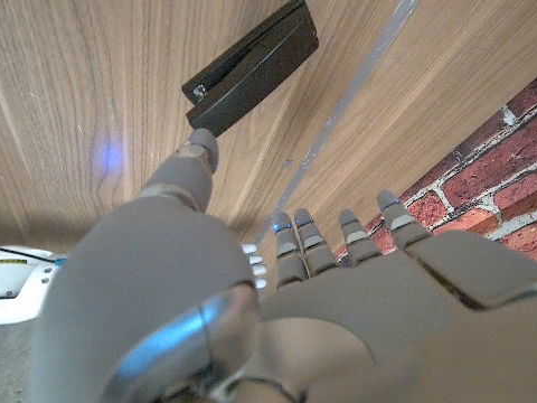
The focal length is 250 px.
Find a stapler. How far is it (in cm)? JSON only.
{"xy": [250, 67], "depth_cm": 23.0}
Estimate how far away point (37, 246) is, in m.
0.452
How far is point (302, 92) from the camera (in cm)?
31.5
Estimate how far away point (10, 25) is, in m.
0.213
